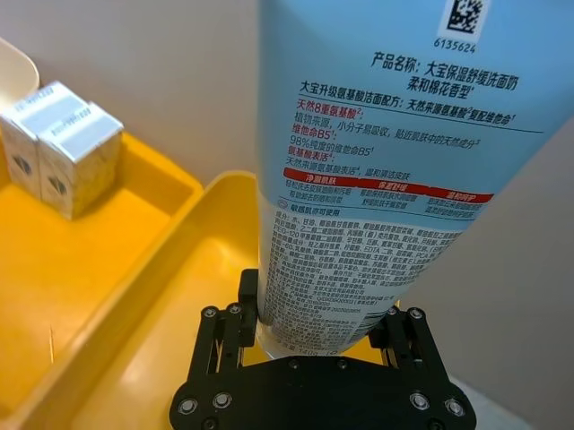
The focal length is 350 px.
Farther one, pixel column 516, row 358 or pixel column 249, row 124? pixel column 516, row 358
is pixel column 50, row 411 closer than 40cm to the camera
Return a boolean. true
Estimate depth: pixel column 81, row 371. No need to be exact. 23cm
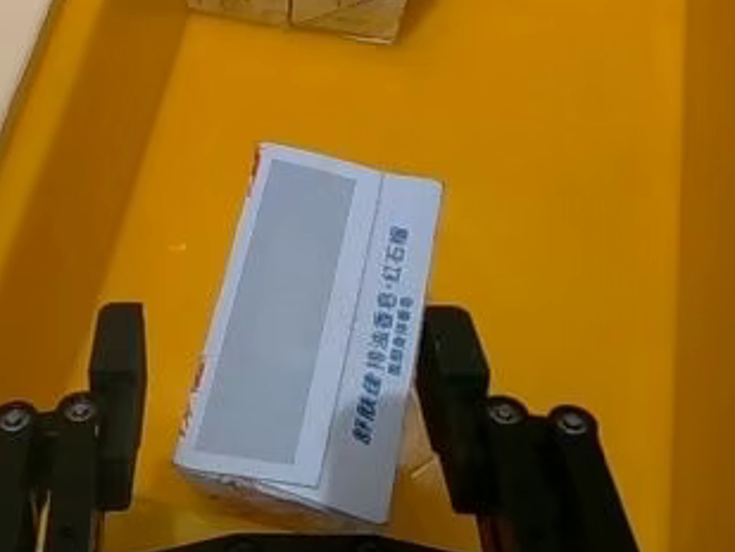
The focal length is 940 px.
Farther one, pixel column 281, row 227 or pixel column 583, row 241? pixel column 583, row 241
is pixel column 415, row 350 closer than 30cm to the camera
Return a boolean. true
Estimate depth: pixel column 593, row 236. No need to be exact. 28cm
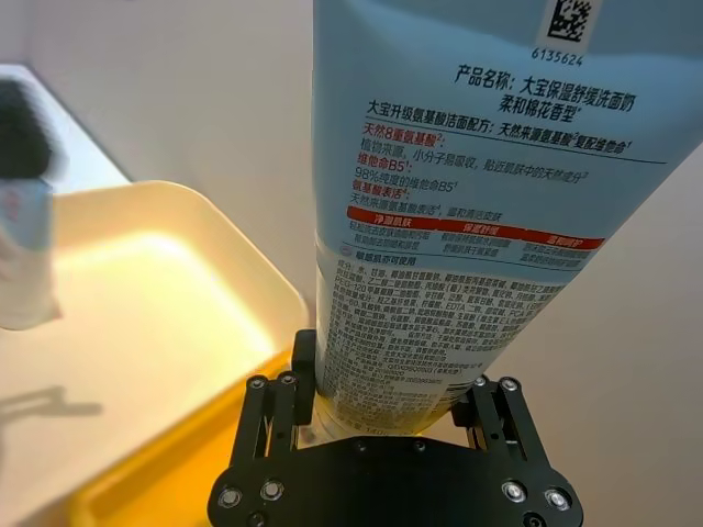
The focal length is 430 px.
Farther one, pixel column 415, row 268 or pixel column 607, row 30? pixel column 415, row 268
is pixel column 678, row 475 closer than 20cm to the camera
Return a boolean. false
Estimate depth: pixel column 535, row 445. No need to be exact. 13cm
